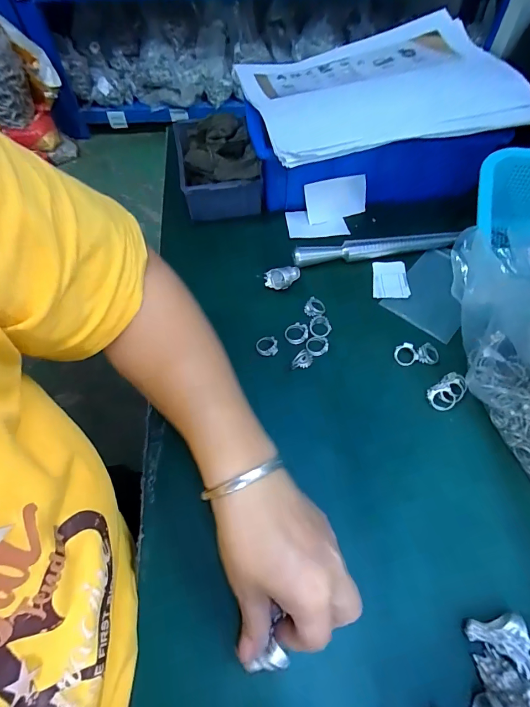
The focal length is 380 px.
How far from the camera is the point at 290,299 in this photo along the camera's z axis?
1.327 ft

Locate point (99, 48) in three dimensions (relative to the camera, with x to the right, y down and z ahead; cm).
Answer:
(-83.5, -154.3, 190.8)

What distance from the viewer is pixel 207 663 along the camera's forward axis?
0.857ft

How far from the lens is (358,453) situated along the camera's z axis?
1.086 feet

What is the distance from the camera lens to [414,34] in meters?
0.47

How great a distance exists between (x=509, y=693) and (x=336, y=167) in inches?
18.54

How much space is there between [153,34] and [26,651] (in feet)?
7.54

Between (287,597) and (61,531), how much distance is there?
0.411 ft

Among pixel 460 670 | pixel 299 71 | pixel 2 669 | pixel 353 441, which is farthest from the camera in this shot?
pixel 299 71

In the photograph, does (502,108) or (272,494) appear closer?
(272,494)

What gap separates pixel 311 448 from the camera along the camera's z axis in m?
0.34

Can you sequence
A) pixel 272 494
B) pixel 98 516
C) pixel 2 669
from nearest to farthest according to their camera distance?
pixel 2 669
pixel 98 516
pixel 272 494

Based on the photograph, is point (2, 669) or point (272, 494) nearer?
point (2, 669)

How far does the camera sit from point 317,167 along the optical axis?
425mm

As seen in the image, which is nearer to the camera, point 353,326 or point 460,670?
point 460,670

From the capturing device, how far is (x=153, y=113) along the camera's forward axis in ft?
6.23

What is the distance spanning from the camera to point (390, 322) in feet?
1.30

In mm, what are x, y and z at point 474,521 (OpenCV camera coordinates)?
(165, 132, 297)

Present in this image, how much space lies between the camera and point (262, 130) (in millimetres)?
414

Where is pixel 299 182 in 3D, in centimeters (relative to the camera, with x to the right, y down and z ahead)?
(4.0, -20.0, 44.2)

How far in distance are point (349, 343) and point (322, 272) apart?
9.7 cm

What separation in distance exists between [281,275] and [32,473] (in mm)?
306

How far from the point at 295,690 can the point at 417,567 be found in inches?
4.74
